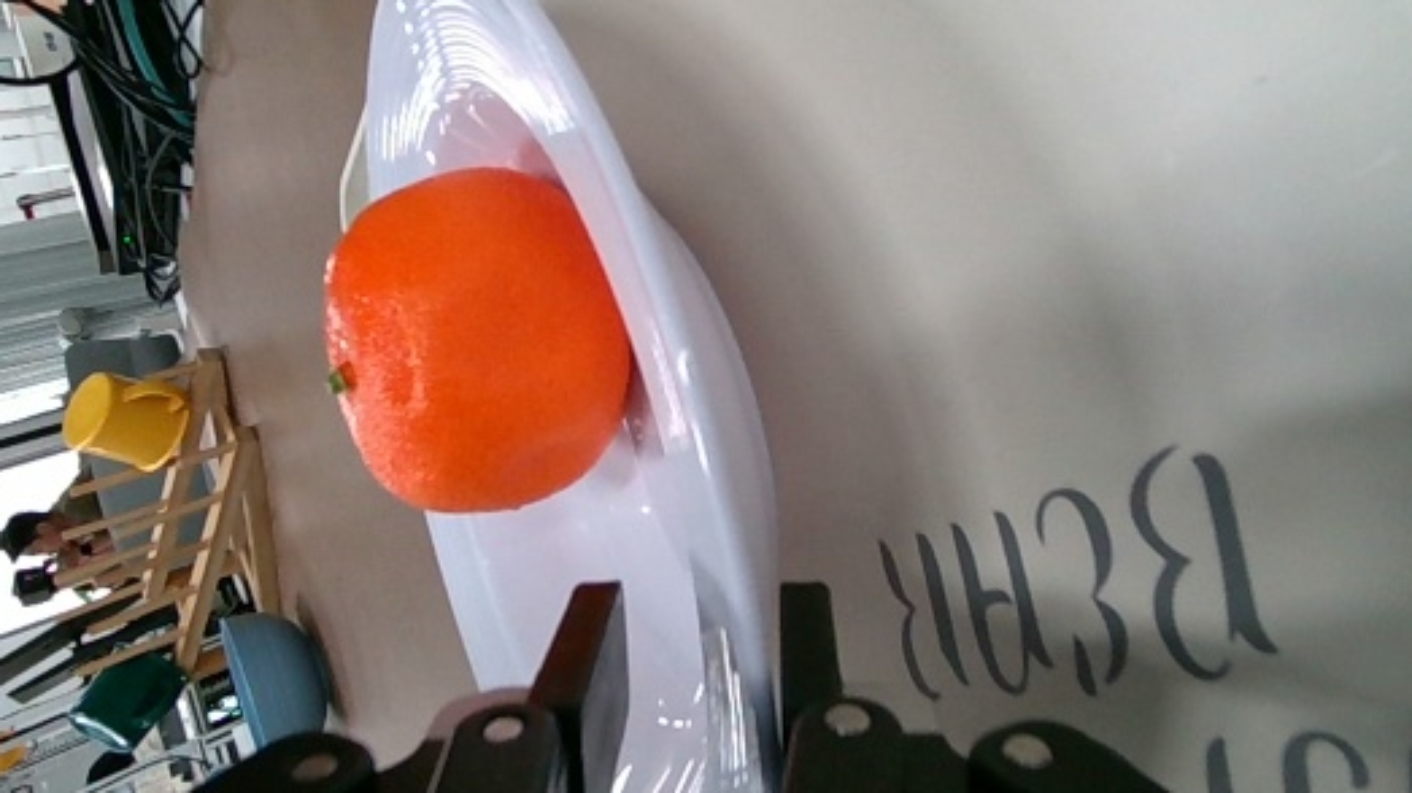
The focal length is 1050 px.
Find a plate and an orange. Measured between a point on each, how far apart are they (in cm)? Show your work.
Plate: pixel (476, 84), depth ~ 21.2 cm
Orange: pixel (476, 335), depth ~ 19.5 cm
Difference across the image ~ 5.0 cm
Depth difference = 21.2 - 19.5 = 1.7 cm
Distance = sqrt(difference across the image**2 + depth difference**2) = sqrt(5.0**2 + 1.7**2) = 5.3 cm
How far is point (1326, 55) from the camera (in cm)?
11.0
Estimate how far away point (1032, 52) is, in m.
0.140
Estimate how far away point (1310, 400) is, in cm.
12.0
